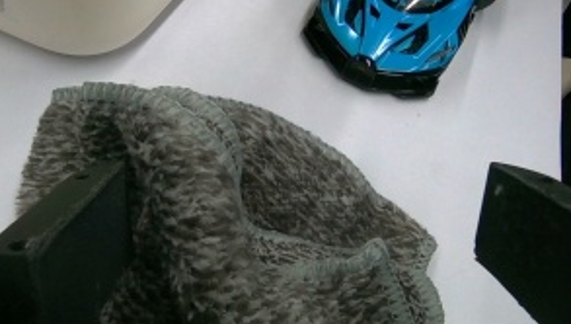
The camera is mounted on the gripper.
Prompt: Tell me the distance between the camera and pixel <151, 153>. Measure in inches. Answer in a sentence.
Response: The camera is separated from pixel <151, 153> by 3.5 inches.

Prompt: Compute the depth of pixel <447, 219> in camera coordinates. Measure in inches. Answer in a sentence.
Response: By my estimate, pixel <447, 219> is 6.8 inches from the camera.

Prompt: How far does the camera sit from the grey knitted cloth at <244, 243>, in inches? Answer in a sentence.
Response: From the lens, the grey knitted cloth at <244, 243> is about 3.5 inches away.

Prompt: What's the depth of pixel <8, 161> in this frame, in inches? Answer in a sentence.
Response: From where the picture was taken, pixel <8, 161> is about 6.1 inches away.

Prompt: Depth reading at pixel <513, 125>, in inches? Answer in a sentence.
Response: The depth of pixel <513, 125> is 7.8 inches.

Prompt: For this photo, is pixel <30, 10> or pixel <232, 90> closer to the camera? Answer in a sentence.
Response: Of pixel <30, 10> and pixel <232, 90>, the camera is closer to pixel <30, 10>.

